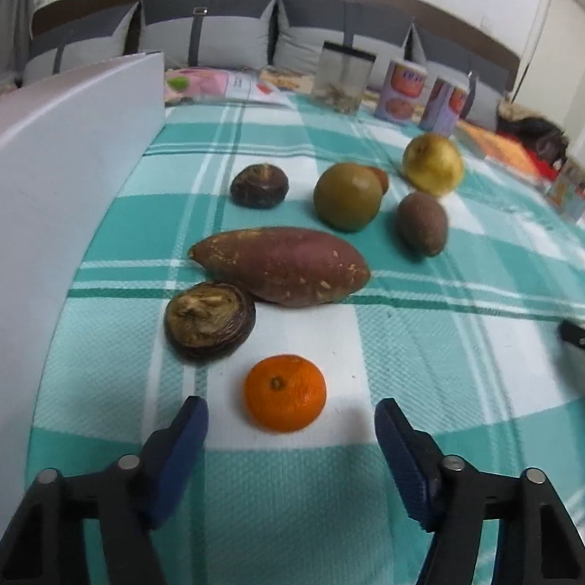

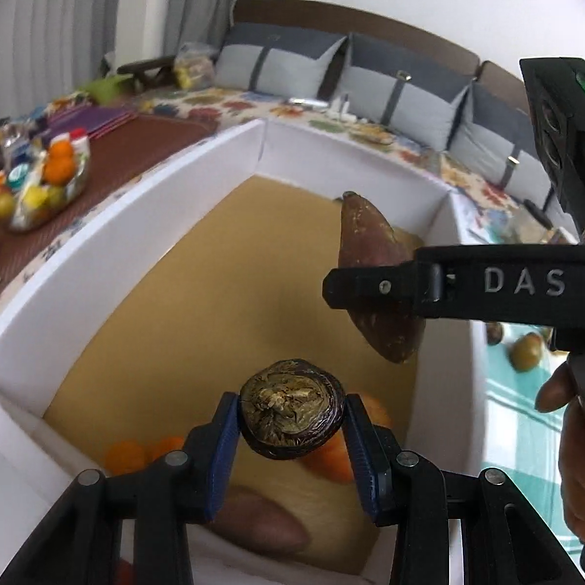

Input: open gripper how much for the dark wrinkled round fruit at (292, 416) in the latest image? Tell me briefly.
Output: 42 millimetres, roughly.
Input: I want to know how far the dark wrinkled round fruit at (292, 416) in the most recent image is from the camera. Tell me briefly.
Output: The depth is 99 millimetres.
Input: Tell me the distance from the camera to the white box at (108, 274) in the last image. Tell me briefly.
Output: 223 millimetres, roughly.
